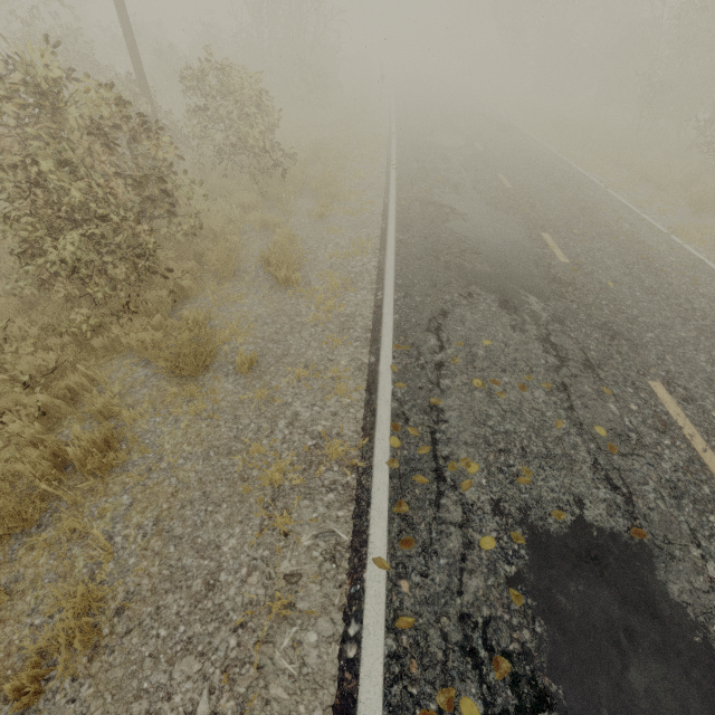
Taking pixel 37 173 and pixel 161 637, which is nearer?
pixel 161 637

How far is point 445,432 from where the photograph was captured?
414 cm

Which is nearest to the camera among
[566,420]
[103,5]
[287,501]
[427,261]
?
[287,501]

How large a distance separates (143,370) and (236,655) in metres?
3.65

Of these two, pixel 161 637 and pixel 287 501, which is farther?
pixel 287 501

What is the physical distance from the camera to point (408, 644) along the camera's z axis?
2.71 m

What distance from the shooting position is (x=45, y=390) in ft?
14.6

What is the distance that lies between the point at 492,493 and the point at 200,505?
292cm

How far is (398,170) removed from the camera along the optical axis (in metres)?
12.3

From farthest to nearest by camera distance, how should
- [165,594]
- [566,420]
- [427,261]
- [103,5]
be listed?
[103,5] → [427,261] → [566,420] → [165,594]

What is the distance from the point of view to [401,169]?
12406 millimetres

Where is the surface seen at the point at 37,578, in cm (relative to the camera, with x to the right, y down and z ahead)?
(-272, 188, 304)

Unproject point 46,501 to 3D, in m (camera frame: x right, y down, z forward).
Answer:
(-3.08, 1.42, 3.54)

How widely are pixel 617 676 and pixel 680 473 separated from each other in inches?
89.8

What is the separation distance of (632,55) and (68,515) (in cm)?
3390

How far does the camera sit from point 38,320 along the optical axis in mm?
5008

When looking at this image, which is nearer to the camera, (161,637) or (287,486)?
(161,637)

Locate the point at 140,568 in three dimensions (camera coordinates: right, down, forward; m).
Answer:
(-1.91, 1.85, 3.14)

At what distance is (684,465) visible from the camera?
12.8ft

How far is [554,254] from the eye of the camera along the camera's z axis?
7.71 m

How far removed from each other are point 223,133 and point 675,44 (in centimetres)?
2266

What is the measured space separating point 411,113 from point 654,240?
17.7m

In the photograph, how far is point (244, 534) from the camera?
3391mm
